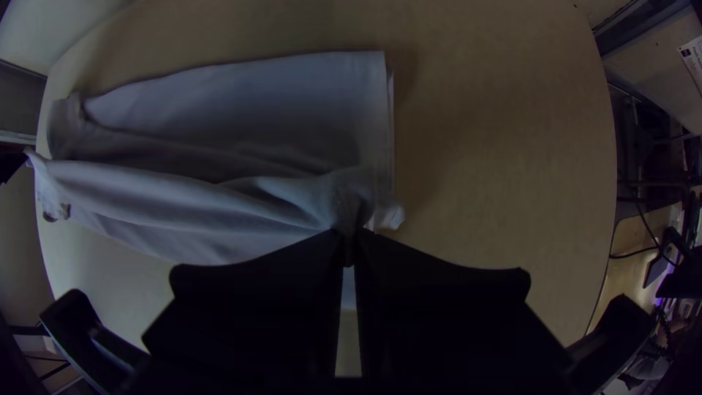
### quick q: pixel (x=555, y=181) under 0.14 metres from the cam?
no

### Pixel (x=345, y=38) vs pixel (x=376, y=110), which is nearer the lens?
pixel (x=376, y=110)

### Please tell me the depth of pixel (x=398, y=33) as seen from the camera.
0.193 metres

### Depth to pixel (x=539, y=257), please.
0.178 metres

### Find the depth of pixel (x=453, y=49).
0.190 metres

